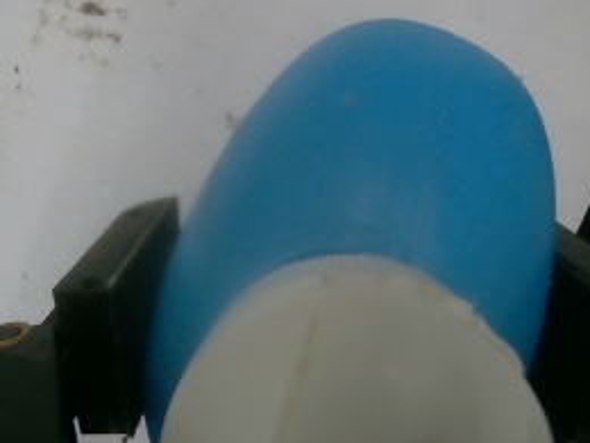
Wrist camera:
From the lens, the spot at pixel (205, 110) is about 22.0 centimetres away.
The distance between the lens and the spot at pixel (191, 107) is 22.0 centimetres.
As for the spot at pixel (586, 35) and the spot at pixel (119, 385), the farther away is the spot at pixel (586, 35).
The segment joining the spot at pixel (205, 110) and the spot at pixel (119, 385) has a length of 16.6 centimetres.
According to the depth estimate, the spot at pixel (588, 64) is 21.5 centimetres from the camera.
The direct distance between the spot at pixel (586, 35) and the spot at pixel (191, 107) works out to 17.5 centimetres.
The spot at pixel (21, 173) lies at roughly 22.6 centimetres from the camera.
